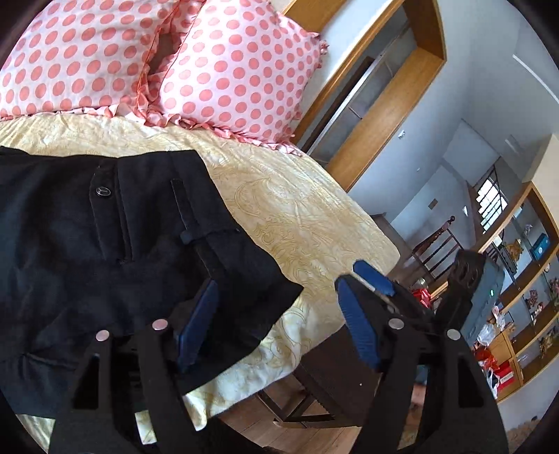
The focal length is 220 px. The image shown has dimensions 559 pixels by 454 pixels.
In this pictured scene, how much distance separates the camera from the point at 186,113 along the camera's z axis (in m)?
0.38

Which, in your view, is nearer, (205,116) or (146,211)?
(146,211)

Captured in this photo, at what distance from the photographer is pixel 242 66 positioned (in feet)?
1.20

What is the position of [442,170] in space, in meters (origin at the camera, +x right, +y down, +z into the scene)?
(3.414, -1.220, 3.422)

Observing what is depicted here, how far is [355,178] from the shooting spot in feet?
5.36

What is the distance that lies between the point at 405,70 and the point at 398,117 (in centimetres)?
46.3

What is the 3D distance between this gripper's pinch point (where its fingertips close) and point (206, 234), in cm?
6.7

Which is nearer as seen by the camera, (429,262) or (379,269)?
(379,269)

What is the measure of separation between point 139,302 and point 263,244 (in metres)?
0.16

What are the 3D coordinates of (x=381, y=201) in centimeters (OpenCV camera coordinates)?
(141.3, -37.1, 271.9)

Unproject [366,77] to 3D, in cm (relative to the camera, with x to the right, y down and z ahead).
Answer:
(62.9, -108.7, 117.3)

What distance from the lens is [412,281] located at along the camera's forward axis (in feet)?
8.47

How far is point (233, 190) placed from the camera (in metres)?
0.31

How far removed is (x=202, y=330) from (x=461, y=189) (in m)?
4.97

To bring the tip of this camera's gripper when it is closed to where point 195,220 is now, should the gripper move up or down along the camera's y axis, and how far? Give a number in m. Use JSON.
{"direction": "up", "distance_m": 0.041}

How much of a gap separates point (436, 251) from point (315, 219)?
404.3cm

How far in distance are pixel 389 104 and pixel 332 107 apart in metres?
0.51

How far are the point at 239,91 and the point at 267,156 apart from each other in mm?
175

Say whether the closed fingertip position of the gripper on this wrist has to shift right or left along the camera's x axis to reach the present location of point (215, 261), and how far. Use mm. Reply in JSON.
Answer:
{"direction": "left", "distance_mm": 44}

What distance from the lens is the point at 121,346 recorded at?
55 mm

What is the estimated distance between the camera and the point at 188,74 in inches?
13.19

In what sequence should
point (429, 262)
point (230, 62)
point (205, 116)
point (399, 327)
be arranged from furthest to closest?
point (429, 262) > point (205, 116) > point (230, 62) > point (399, 327)

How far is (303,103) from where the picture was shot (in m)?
0.75

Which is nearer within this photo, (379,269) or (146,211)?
(146,211)

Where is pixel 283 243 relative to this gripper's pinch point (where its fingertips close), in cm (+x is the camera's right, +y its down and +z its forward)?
(0.6, -1.6, 14.4)

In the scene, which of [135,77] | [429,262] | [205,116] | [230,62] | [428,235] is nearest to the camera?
[135,77]

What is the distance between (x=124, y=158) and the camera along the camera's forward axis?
0.17 m
